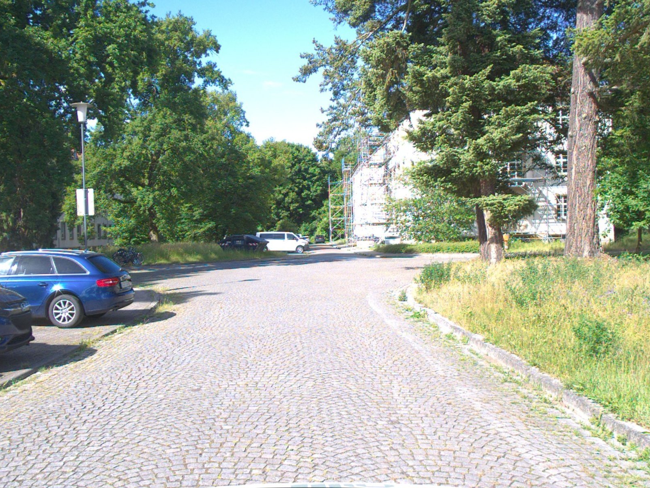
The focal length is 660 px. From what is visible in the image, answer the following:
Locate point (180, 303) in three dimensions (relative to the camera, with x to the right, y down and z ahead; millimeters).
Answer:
(-3918, 1534, 17668)

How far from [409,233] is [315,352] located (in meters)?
41.9

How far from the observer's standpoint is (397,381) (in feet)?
23.9

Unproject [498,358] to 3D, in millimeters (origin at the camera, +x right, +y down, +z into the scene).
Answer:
(2286, 1441, 8734)

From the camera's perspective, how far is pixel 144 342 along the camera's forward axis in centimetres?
1080

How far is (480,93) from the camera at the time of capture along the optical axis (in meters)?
19.2

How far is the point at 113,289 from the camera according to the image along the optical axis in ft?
42.1

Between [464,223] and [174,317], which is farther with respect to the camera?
[464,223]

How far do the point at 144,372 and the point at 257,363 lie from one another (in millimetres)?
1403

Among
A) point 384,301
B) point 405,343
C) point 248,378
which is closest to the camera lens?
point 248,378

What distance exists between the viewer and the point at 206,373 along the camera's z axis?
7.79 meters

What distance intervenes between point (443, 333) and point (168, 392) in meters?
5.49

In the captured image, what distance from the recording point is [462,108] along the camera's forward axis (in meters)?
19.2

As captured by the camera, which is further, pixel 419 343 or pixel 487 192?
pixel 487 192

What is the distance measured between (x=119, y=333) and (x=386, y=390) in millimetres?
7180

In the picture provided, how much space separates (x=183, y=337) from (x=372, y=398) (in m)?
5.43

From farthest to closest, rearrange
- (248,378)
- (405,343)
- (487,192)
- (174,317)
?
1. (487,192)
2. (174,317)
3. (405,343)
4. (248,378)

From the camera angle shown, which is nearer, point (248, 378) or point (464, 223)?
point (248, 378)

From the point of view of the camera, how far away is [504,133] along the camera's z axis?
1834cm

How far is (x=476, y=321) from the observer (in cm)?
1098

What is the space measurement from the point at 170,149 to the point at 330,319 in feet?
178

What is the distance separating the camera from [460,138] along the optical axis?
20.3 metres

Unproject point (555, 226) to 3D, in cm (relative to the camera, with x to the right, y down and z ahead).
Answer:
(1929, -140, 5548)
